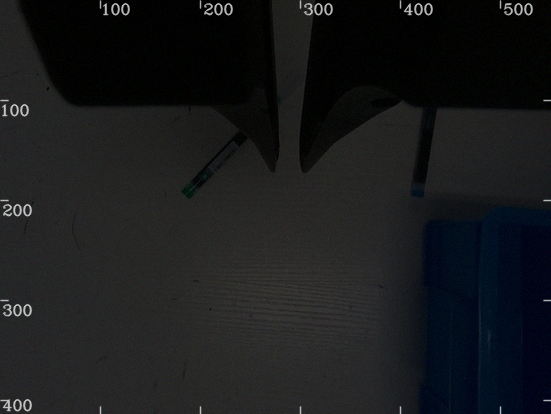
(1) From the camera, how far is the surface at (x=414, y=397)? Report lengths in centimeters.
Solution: 27.2
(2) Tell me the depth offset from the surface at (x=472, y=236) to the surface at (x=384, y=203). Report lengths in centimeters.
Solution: 6.6
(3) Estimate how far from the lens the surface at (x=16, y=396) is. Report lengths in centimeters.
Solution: 25.2
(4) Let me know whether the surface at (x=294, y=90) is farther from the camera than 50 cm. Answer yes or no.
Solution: No.
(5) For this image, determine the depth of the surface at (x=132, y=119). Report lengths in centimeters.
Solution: 27.9
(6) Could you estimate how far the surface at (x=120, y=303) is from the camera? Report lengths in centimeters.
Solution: 26.4
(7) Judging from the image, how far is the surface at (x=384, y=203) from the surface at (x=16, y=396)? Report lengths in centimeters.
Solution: 32.4
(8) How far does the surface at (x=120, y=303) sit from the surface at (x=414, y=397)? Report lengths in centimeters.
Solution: 24.9
